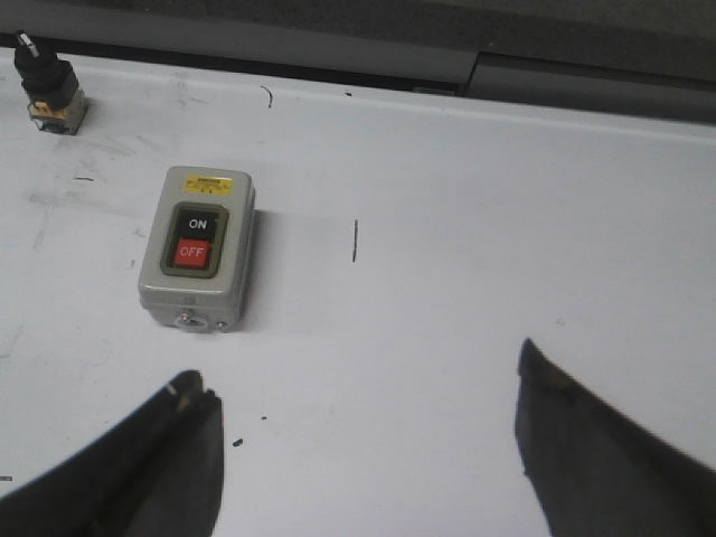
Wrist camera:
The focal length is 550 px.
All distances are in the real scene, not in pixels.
how far away is point 95,272 from point 170,446
Tell me briefly.
Best guess: 319 mm.
Which is closer to the camera if you compare point 284,74 and point 149,392? Tell me briefly.
Point 149,392, I think.
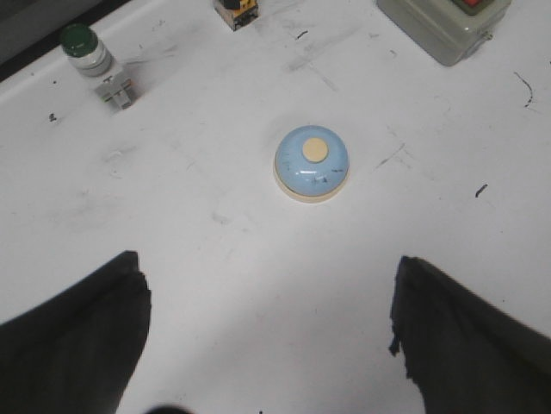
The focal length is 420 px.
how far away is point 309,389 from point 320,361
Tell me briefly.
Best guess: 20 mm.
Which is closer to the camera if you compare point 457,372 and point 320,361? Tell me briefly.
Point 457,372, I think.
